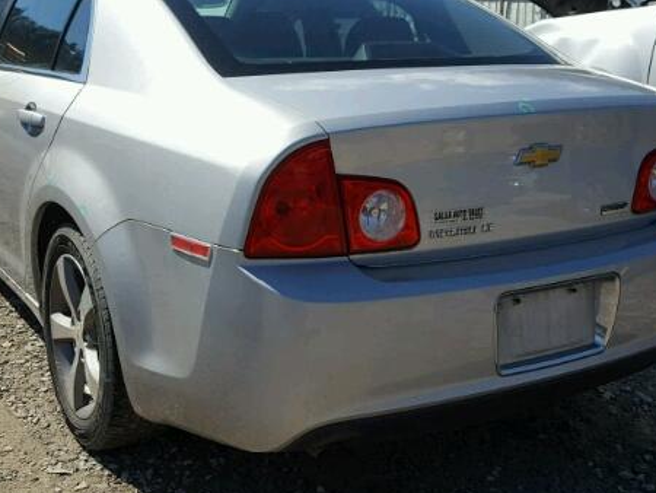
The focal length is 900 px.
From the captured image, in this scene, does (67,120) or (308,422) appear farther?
(67,120)

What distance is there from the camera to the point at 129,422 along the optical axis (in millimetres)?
2729

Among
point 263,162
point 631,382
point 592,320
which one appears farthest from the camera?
point 631,382

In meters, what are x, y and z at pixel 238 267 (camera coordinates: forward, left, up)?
(2.12, 0.21, -0.05)

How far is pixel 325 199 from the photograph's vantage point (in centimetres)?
213

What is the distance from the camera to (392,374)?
2181mm

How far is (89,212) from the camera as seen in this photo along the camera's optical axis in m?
2.60

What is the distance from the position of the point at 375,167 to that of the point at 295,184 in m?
0.20

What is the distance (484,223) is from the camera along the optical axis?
7.58 ft

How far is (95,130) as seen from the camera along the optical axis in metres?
2.66

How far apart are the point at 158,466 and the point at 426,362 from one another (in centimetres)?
111

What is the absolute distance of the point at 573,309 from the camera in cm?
244

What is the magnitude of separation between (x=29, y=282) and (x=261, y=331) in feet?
4.94

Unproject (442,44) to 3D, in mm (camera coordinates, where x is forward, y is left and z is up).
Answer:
(3012, -387, 683)

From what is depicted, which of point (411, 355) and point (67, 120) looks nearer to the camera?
point (411, 355)

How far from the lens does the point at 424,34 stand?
121 inches

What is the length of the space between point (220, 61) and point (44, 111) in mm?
811

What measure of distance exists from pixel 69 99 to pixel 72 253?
19.6 inches

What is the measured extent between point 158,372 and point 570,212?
3.91 ft

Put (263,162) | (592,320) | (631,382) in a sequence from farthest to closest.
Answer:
(631,382) > (592,320) > (263,162)

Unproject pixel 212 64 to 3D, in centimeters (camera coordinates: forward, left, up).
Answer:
(248, 32, 51)

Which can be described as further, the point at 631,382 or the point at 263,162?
the point at 631,382

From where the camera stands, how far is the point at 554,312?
7.86 ft
